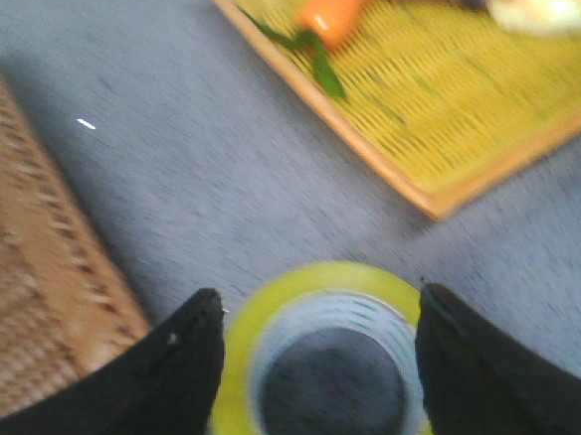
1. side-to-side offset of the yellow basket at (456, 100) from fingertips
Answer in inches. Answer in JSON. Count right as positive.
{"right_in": 4}
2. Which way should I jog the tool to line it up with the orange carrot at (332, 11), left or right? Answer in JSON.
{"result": "right"}
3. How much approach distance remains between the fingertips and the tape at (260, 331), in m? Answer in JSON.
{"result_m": 0.10}
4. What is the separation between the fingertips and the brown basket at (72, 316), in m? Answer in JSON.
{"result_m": 0.18}
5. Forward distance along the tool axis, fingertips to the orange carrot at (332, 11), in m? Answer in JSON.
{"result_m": 0.29}
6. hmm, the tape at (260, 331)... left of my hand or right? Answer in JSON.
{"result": "left"}
